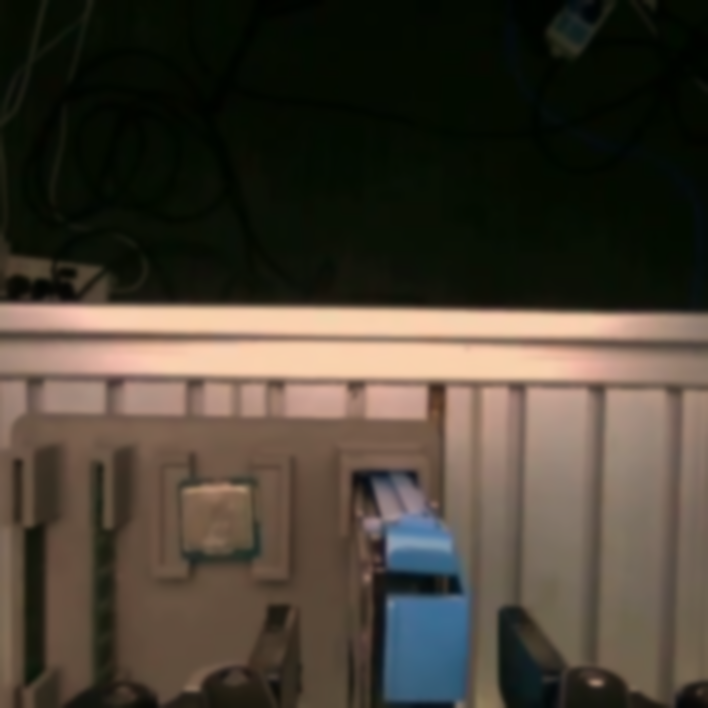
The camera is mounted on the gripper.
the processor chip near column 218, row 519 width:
4 cm.
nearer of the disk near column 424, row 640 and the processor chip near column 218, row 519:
The disk.
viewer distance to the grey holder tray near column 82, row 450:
30 cm.
